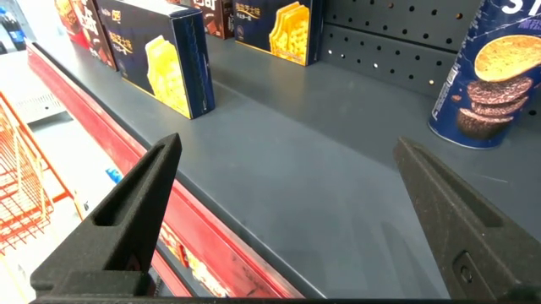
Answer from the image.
- Find the distance between pixel (360, 161) and the camera.
- 0.257 m
- Tell me the distance from the viewpoint to pixel (238, 123).
- 0.296 m
- Estimate the distance between the camera and pixel (281, 161).
- 0.253 m
- What's the distance to pixel (116, 127) from the camera position?
- 0.303 m
- What's the depth to pixel (95, 251)?
- 0.067 m
- What distance is pixel (210, 129) from the camera at?
- 0.287 m
- how far is pixel (289, 154) from pixel (360, 161) in real life
- 0.066 m
- how far between pixel (238, 123) and pixel (95, 251)
- 0.236 m
